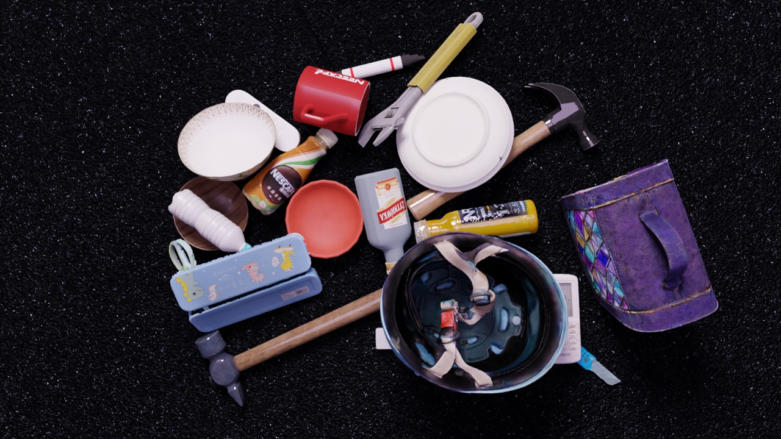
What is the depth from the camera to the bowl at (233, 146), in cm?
85.7
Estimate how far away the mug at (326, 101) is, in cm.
83.7
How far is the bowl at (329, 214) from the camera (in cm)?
88.5
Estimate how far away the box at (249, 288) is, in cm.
85.7
